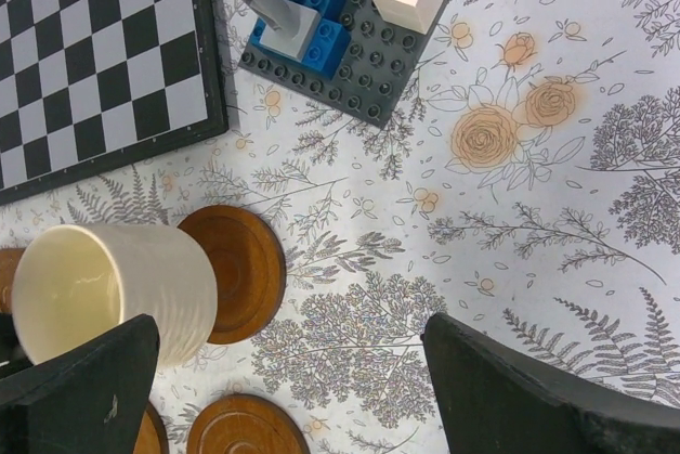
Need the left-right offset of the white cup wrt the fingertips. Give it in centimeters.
left by 9.0 cm
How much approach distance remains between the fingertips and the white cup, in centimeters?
~7.5 cm
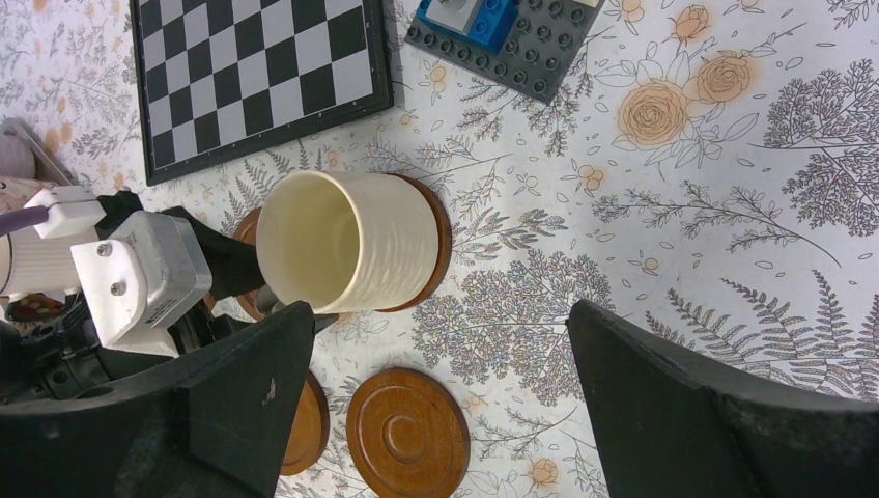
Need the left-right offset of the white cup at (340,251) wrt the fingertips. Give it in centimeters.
left by 8.2 cm
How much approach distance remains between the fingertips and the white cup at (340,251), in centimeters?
~14.9 cm
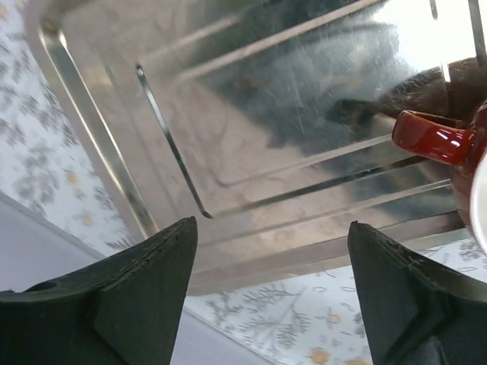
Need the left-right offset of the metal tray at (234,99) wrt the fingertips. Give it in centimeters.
left by 2.9 cm
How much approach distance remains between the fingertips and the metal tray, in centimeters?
~12.0 cm
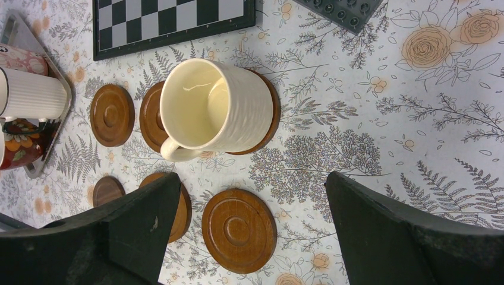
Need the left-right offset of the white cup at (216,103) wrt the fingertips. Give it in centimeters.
left by 4.8 cm
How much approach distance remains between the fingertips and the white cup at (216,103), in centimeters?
~16.8 cm
